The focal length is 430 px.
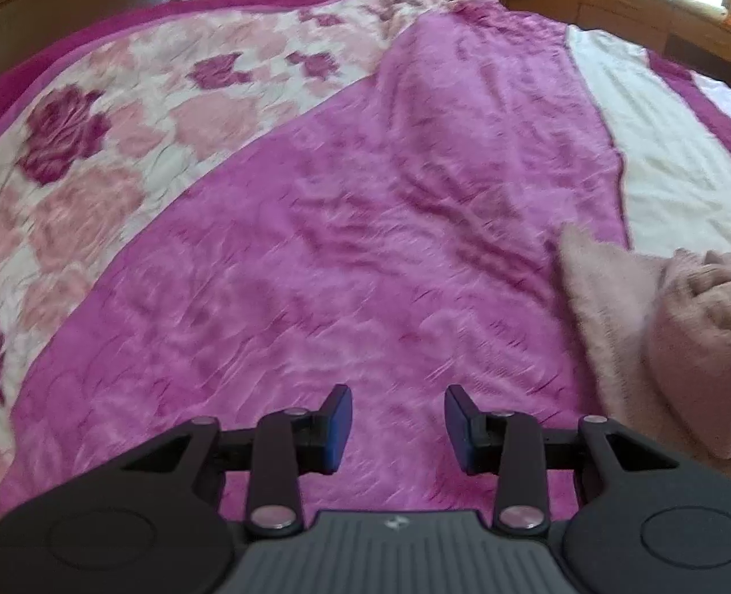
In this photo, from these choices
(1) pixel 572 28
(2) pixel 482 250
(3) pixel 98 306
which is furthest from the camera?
(1) pixel 572 28

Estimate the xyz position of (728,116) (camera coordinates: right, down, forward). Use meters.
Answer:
(0.935, -0.475, 0.725)

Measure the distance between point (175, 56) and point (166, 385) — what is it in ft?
1.406

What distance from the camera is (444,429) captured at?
0.224 m

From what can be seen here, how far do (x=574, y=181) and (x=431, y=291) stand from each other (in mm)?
259

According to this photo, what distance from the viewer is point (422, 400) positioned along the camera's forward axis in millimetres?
238

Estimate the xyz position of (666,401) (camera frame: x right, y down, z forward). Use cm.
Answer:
(18.0, 6.4, 20.4)

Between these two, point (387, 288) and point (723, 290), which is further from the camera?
point (387, 288)

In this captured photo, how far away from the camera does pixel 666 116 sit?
61.6cm

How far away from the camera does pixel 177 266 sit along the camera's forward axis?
289mm

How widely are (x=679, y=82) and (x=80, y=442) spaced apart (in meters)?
1.457

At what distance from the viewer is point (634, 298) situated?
28.2 cm

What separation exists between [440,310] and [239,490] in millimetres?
172

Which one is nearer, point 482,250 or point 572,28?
point 482,250

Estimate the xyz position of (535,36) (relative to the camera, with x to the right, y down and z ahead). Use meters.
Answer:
(0.459, -0.729, 0.952)

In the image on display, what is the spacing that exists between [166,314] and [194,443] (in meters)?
0.205

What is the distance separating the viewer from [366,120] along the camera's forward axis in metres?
0.478

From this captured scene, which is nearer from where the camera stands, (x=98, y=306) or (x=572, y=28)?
(x=98, y=306)

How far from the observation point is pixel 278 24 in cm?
60.6

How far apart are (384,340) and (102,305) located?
0.664ft

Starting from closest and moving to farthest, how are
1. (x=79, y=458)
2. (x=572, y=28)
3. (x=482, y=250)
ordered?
(x=79, y=458) → (x=482, y=250) → (x=572, y=28)

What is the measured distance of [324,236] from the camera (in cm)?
33.4

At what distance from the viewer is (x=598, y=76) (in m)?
0.731
